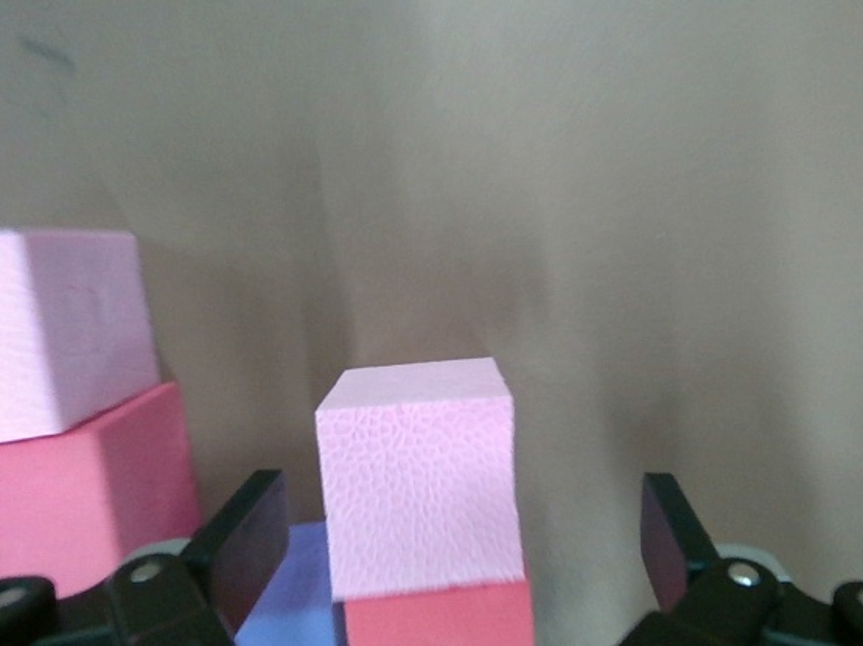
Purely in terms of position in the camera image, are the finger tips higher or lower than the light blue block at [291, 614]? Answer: higher
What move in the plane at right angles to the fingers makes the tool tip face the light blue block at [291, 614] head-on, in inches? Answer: 2.2in to the left, 1.7in down
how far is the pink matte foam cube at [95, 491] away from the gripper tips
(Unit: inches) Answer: 4.5in
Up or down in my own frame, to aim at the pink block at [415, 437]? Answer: up
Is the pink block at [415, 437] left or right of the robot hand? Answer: left
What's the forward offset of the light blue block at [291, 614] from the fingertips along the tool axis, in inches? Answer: 0.7in
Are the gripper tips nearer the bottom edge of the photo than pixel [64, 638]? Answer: no
